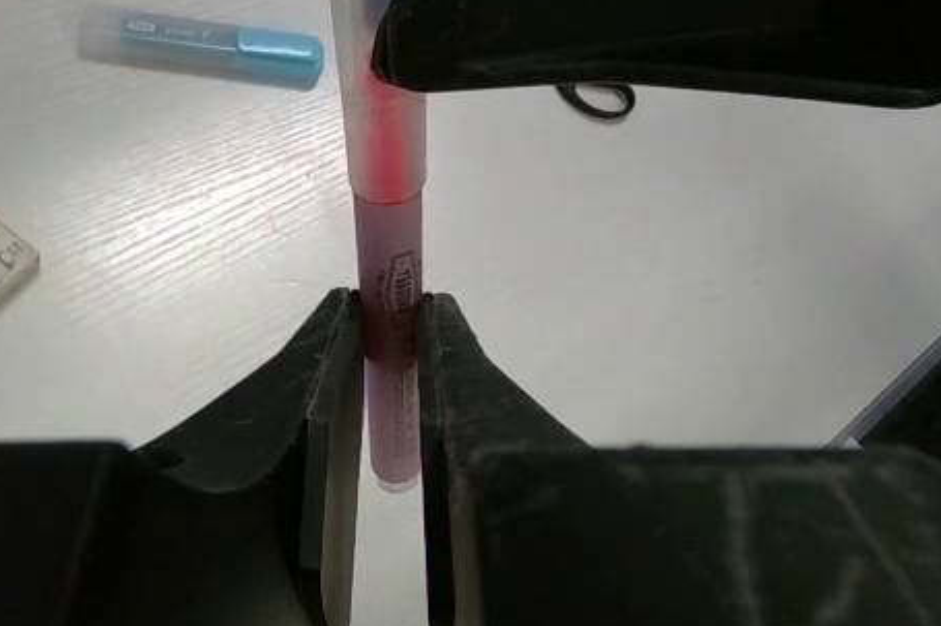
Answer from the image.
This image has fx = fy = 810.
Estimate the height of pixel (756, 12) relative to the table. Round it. Approx. 30 cm
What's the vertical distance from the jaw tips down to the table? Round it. Approx. 23 cm
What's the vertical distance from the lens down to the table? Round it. Approx. 37 cm
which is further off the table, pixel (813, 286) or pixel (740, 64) Pixel (740, 64)
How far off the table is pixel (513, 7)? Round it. Approx. 29 cm
